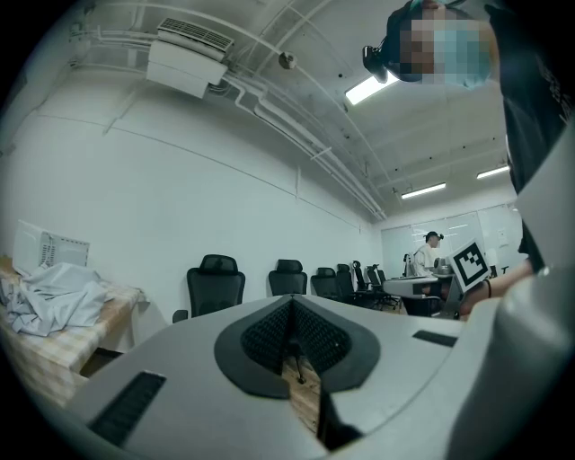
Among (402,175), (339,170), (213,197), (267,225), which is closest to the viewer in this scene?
(213,197)

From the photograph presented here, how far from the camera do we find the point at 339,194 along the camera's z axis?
10.052ft

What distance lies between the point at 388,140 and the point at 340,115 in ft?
4.165

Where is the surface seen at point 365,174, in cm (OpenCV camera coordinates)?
(181.2, -128.4, 286.4)

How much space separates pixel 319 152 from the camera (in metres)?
1.916

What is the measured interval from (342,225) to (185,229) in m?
2.775

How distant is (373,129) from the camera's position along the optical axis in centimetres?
221.0

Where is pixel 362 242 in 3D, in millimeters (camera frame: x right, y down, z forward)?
(2036, 376, 3487)

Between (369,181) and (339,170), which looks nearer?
(339,170)

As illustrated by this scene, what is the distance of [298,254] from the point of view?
1.881 metres

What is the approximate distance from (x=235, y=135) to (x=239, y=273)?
1757 millimetres

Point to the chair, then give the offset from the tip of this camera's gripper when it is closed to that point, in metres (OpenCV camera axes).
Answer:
(214, 287), offset (-0.646, 0.448, 0.916)

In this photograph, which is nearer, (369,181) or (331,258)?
(331,258)

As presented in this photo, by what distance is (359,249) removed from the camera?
3.275 metres

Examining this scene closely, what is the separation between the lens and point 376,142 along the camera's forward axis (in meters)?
2.469

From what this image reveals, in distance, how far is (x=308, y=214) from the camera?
2190 millimetres

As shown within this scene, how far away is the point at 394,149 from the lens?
8.293ft

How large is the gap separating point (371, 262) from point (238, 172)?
4246mm
